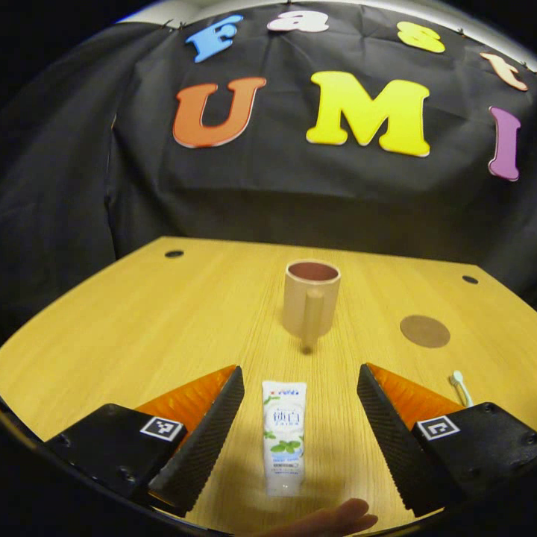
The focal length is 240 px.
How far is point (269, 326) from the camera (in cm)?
33.5
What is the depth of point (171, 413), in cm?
7.9
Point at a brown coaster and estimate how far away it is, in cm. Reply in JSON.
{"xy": [425, 330], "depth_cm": 33.6}
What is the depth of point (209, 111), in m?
0.505
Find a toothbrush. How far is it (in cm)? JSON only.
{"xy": [459, 382], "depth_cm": 21.9}
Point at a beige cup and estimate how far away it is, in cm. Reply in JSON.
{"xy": [310, 298], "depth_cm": 26.9}
